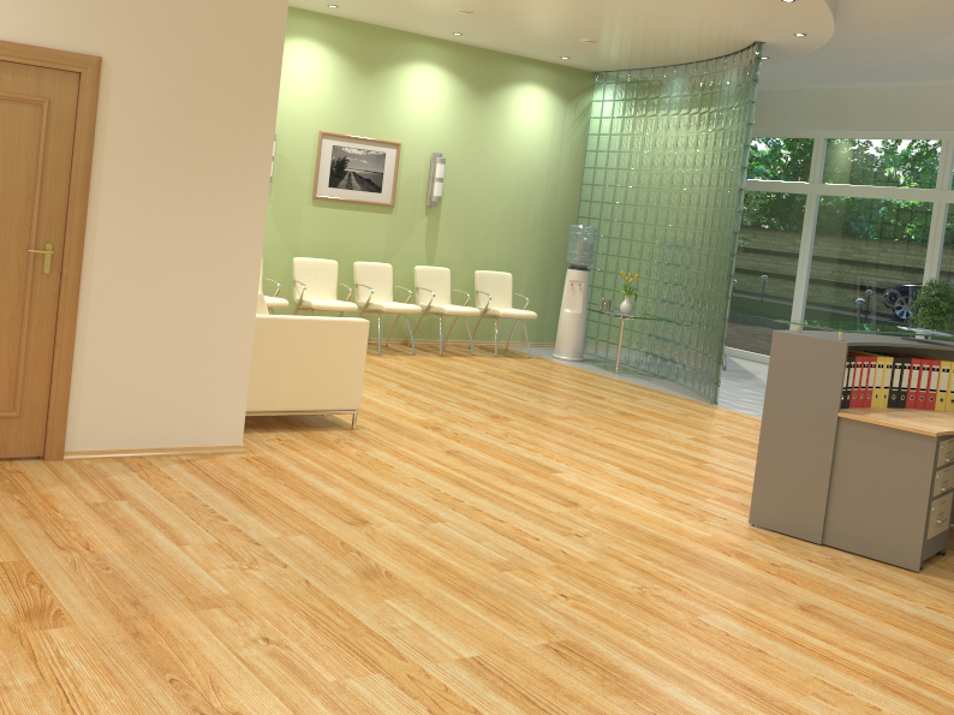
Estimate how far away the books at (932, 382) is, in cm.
612.5
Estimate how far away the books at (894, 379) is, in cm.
603.1
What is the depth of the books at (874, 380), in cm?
597.2
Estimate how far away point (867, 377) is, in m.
5.909
